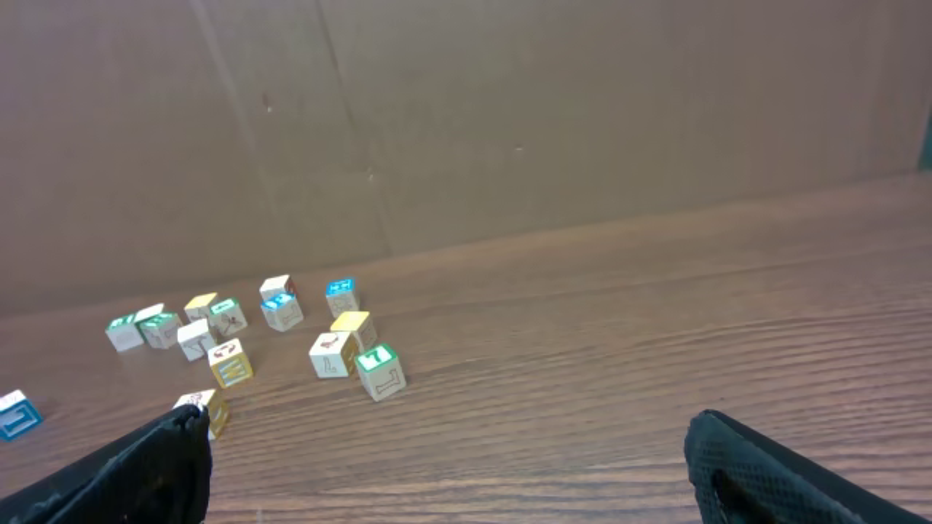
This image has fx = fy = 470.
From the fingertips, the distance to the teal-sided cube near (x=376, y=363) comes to 30.0 centimeters.
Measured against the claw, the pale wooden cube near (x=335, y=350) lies left.
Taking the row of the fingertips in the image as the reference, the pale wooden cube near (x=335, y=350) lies above it.
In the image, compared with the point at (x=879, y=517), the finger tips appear higher.
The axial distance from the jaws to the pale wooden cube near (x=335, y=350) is 27.2 centimeters.
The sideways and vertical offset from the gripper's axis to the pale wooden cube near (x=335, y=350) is 11.3 centimeters left and 17.3 centimeters down.
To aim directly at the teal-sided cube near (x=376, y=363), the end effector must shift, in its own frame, down.
